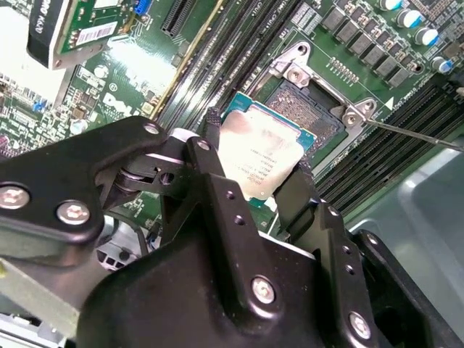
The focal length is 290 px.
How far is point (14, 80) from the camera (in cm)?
18.0
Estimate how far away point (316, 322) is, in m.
0.070
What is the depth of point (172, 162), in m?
0.103
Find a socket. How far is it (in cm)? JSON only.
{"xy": [315, 117], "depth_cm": 18.4}
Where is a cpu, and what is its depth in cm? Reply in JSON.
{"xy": [262, 159], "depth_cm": 14.4}
